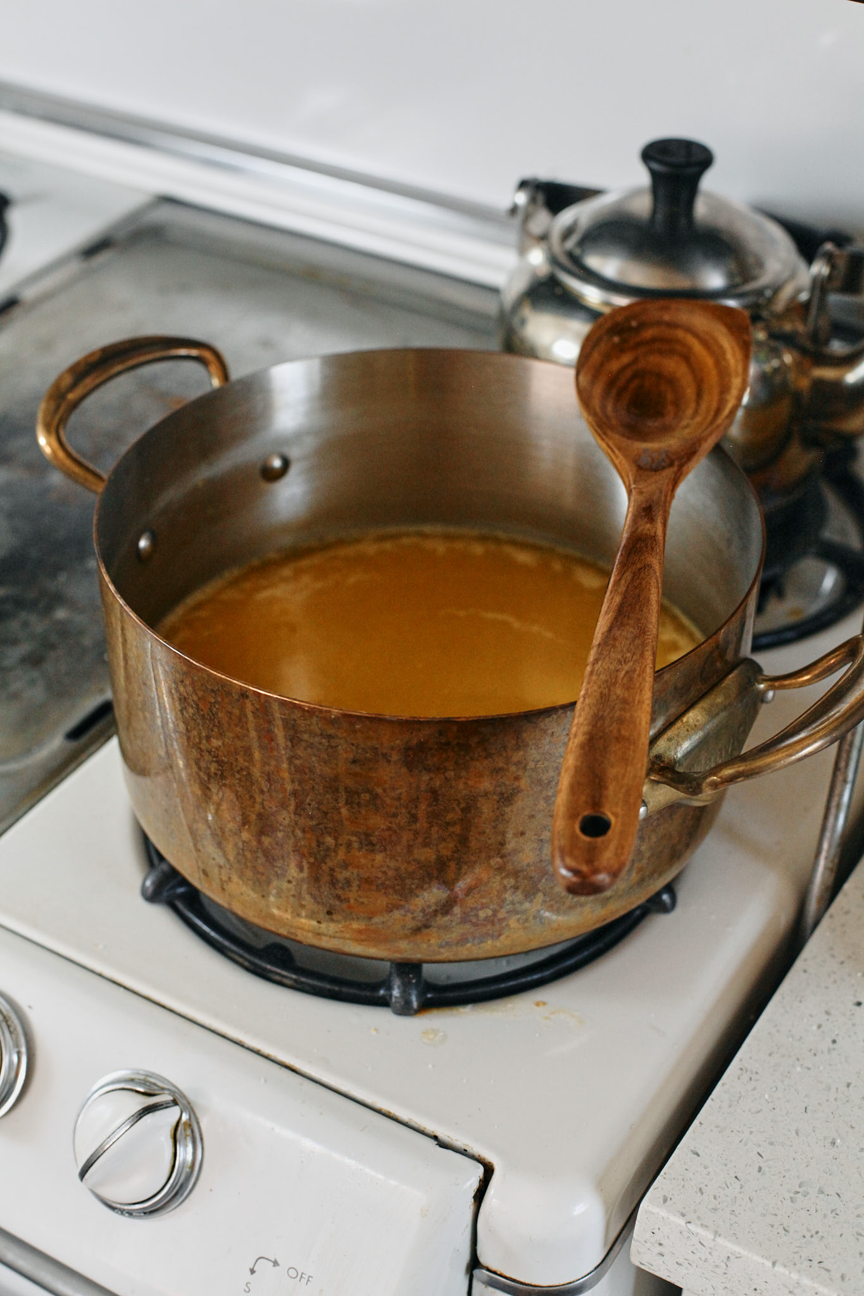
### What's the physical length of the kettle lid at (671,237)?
111 millimetres end to end.

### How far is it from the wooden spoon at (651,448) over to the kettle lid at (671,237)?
It's about 165 millimetres.

